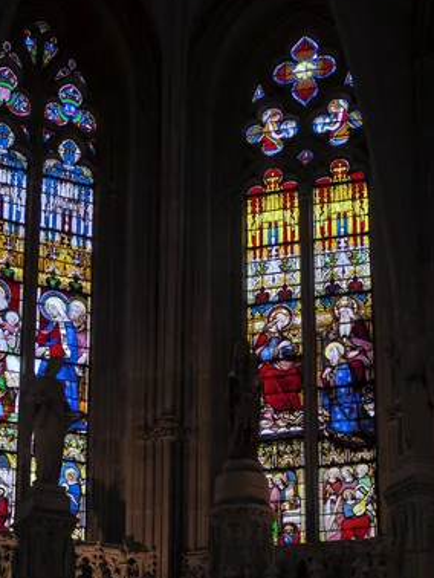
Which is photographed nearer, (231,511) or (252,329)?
(231,511)

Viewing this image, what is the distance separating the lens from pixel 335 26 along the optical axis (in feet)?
79.5

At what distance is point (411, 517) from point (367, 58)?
23.4ft

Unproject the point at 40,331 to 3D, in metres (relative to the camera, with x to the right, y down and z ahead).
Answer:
(-2.22, 0.53, 23.06)

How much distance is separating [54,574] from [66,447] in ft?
16.3

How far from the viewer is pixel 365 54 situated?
21.9 meters

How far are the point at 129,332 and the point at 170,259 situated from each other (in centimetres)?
106

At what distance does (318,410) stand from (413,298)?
215cm

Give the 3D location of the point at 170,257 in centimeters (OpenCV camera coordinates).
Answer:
(-58, -39, 2295)

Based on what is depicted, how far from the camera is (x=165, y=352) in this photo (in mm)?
22543

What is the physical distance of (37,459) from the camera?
58.9 feet

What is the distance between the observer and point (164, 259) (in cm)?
2301

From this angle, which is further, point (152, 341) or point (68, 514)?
point (152, 341)

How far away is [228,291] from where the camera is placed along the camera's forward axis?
23470 millimetres

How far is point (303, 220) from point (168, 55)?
2.79 metres

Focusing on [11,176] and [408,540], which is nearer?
[408,540]

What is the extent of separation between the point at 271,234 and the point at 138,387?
9.47 feet

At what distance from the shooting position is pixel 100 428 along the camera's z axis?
22.7 m

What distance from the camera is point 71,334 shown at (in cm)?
2324

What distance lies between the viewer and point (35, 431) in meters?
18.1

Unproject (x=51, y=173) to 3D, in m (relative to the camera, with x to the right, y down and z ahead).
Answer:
(-2.17, -1.51, 24.06)
